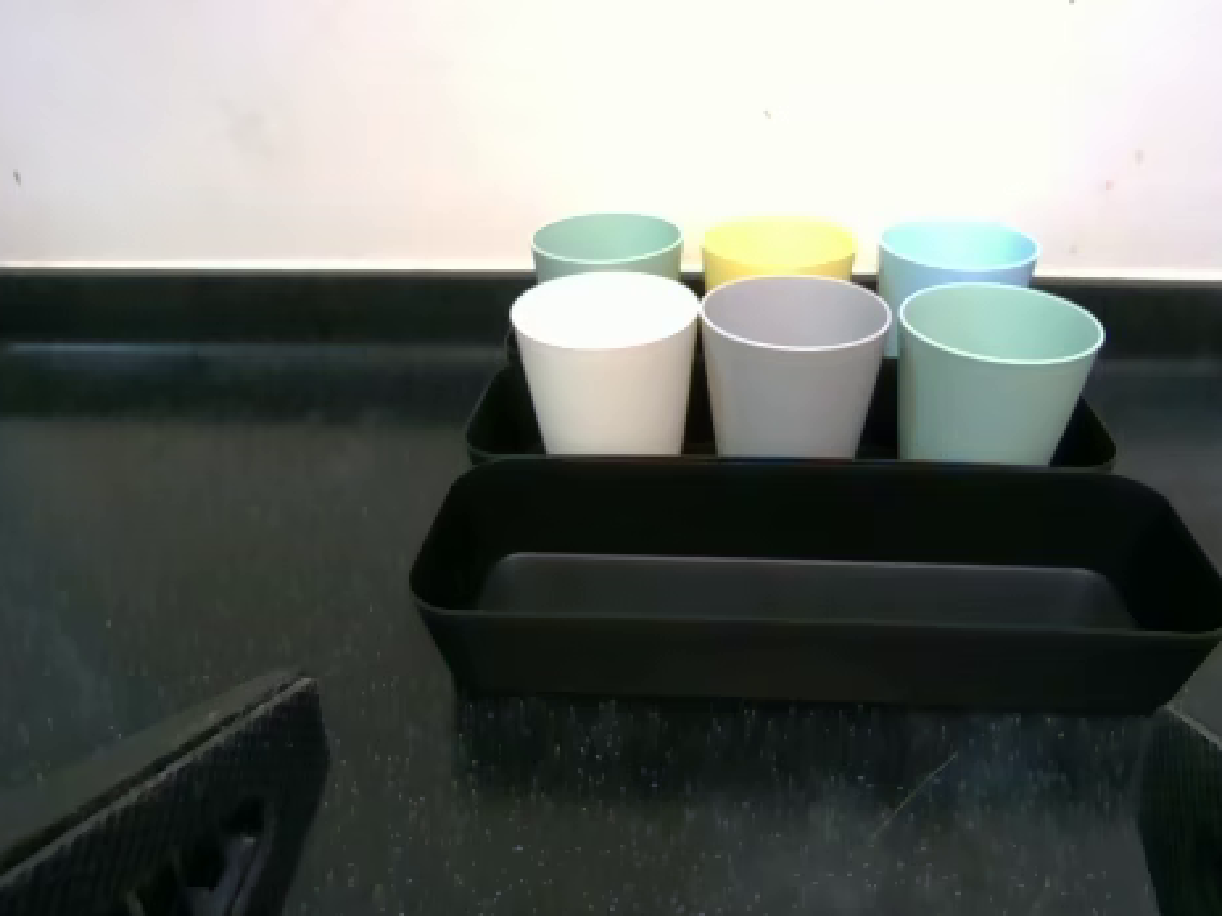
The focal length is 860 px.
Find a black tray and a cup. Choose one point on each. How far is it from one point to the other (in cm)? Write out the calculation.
Black tray: pixel (877, 582), depth ~ 33.6 cm
Cup: pixel (1012, 365), depth ~ 30.5 cm
Difference across the image ~ 9.1 cm
Depth difference = 33.6 - 30.5 = 3.1 cm
Straight-line distance = sqrt(difference across the image**2 + depth difference**2) = sqrt(9.1**2 + 3.1**2) = 9.6 cm
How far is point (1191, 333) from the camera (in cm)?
45.9
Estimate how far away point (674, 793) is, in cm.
25.7
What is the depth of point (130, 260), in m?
0.498
